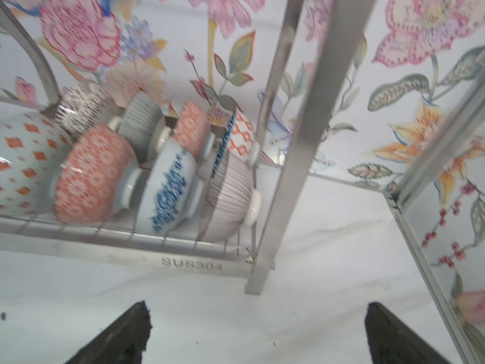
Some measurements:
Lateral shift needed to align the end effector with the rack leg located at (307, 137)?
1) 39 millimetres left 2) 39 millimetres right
2) 39 millimetres right

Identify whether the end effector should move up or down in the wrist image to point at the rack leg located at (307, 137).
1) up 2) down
1) up

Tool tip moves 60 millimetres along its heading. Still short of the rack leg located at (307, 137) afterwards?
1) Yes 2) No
1) Yes

